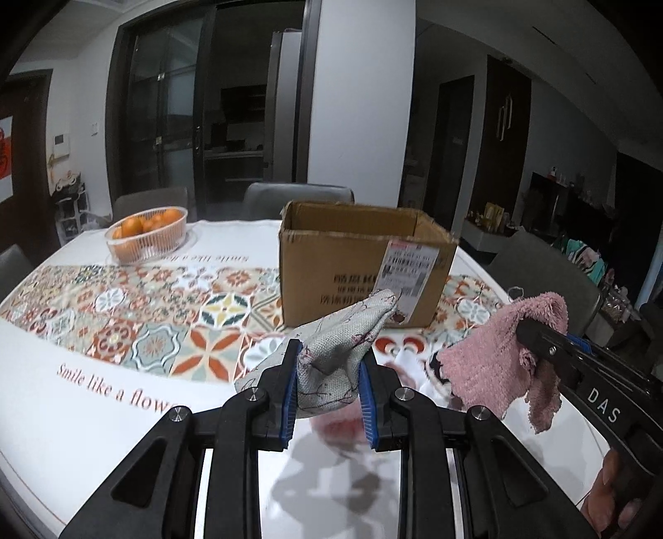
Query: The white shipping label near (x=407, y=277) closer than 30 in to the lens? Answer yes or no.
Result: Yes
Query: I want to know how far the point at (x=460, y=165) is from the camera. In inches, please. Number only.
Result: 96.7
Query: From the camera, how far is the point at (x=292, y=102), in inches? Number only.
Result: 50.5
